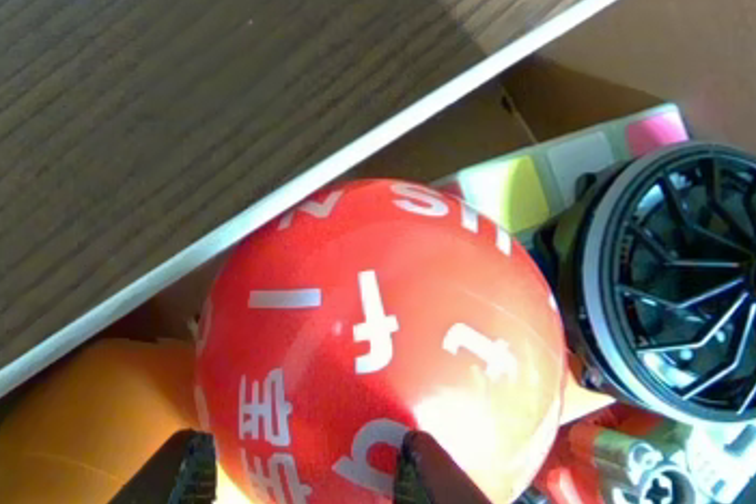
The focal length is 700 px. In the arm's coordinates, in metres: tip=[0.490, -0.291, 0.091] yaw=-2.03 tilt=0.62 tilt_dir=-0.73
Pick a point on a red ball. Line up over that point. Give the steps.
Red ball: pixel (382, 373)
Going straight down, the gripper lands at: (277, 464)
Offset right in the picture ≈ 0.013 m
Offset up in the picture ≈ 0.013 m
Picture right, in the arm's axes = (cos(yaw), sin(yaw)) = (cos(-2.03), sin(-2.03)) = (-0.443, -0.896)
Picture up, in the arm's axes = (-sin(yaw), cos(yaw)) = (0.896, -0.443)
Move = offset right · picture right + offset up · picture up = 0.013 · (-0.443, -0.896) + 0.013 · (0.896, -0.443) = (0.006, -0.017) m
Goal = tip + move = (0.490, -0.291) + (0.006, -0.017) = (0.496, -0.308) m
Length of the move = √(0.006² + (-0.017)²) = 0.018 m
Lined up before moving (within 0.02 m)? 0.018 < 0.02, so yes
